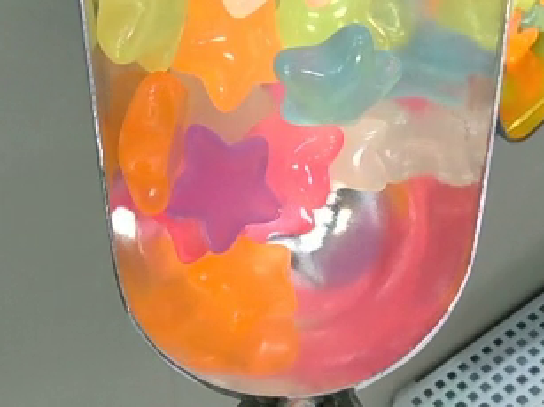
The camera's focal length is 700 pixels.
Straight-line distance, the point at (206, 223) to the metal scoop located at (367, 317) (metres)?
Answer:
0.031 m.
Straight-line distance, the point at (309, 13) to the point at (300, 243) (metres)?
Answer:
0.035 m.
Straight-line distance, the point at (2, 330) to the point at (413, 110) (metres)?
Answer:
0.268 m.
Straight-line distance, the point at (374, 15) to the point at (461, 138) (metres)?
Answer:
0.023 m.
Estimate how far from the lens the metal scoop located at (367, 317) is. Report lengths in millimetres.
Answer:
114 mm.
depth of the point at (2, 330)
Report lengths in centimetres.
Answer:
32.3 cm.
